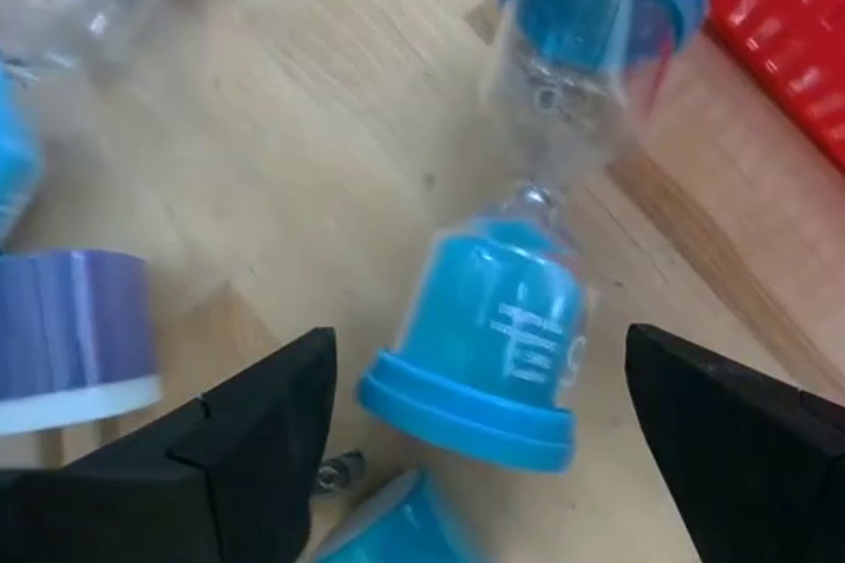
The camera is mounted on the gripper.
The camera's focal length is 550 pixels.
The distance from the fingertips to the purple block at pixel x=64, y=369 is 84 millimetres.
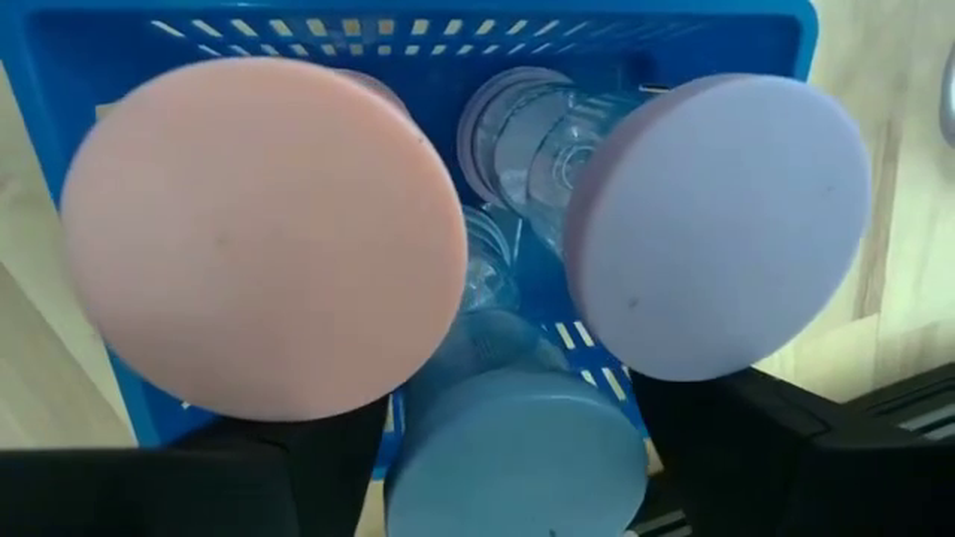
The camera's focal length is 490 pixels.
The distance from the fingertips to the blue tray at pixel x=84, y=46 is 101 millimetres.
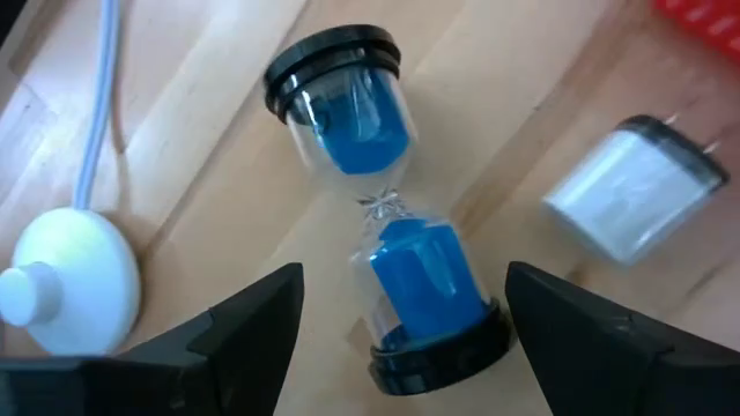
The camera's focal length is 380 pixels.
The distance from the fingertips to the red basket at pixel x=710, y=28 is 114 millimetres.
